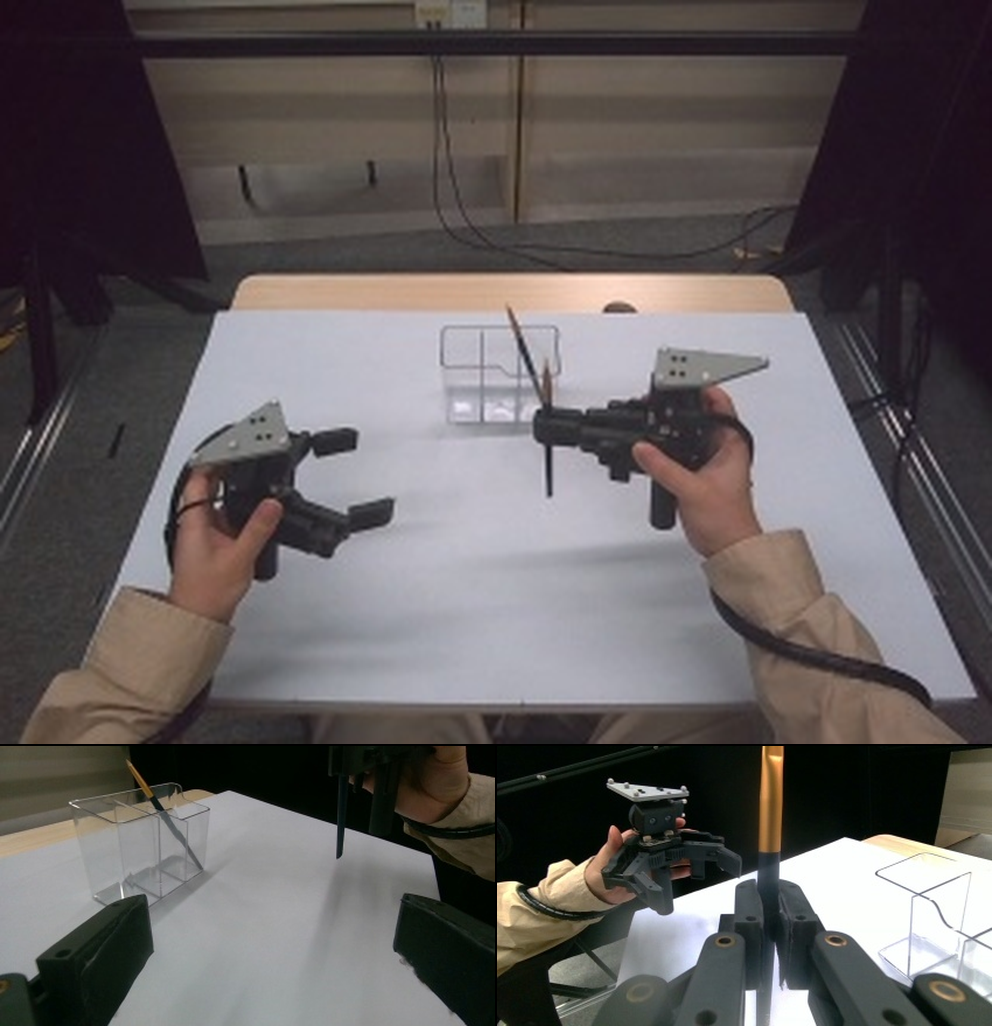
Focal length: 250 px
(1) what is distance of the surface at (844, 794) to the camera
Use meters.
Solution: 1.41 meters.
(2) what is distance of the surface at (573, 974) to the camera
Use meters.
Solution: 1.48 meters.
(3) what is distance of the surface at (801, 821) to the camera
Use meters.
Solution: 1.39 meters.
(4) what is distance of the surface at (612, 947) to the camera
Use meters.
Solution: 1.55 meters.
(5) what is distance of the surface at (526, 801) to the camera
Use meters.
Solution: 0.99 meters.
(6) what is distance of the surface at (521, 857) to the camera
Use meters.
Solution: 1.05 meters.
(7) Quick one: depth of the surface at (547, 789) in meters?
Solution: 0.99 meters.
